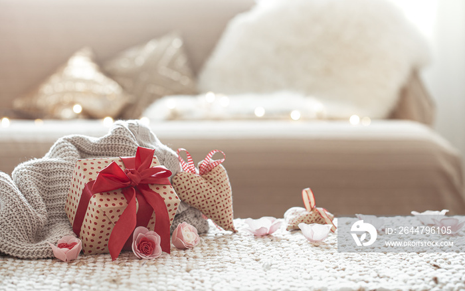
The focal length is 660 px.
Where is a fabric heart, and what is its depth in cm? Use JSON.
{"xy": [206, 189], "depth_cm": 107.0}
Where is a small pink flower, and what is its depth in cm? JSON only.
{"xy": [430, 216], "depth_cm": 111.1}
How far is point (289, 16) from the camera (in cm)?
229.5
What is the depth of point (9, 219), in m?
0.955
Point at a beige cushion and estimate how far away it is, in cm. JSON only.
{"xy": [152, 72], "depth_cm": 223.3}
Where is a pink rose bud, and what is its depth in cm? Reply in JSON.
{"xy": [146, 243], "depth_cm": 94.5}
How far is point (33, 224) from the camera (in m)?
0.973
